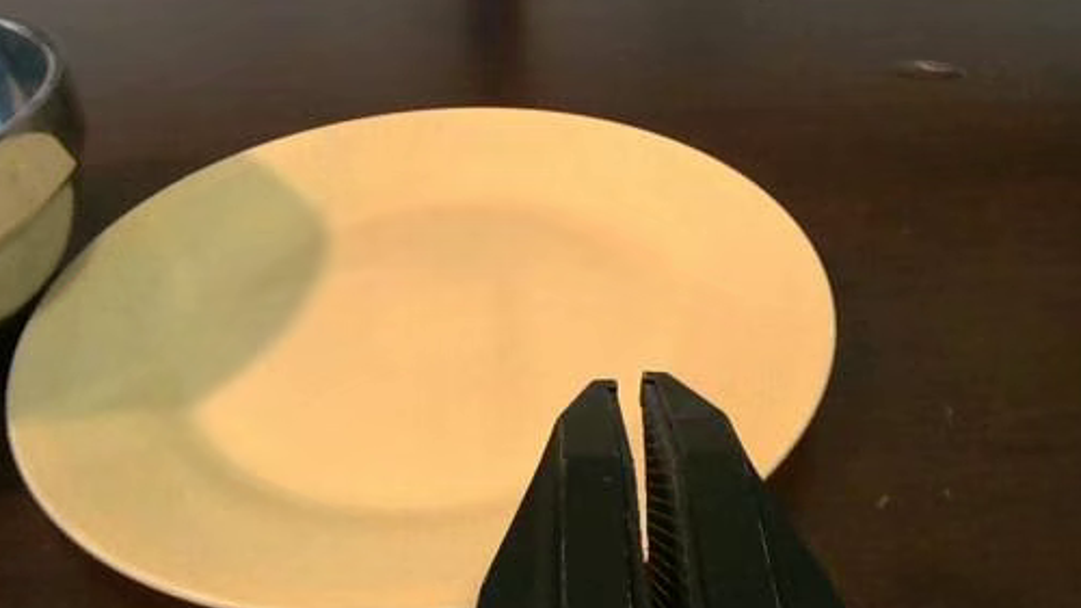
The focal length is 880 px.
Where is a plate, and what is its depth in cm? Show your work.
Location: (290, 388)
Edge pixels: (57, 523), (760, 189)
Apparent span = sqrt((760 - 57)^2 + (523 - 189)^2) = 778 px
Physical span ≈ 20.6 cm
Distance from the camera = focal length * physical span / apparent span = 880 * 20.6 / 778 = 23.3 cm
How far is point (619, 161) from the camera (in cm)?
29.1
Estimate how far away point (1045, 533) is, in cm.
18.7
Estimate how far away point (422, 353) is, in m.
0.243
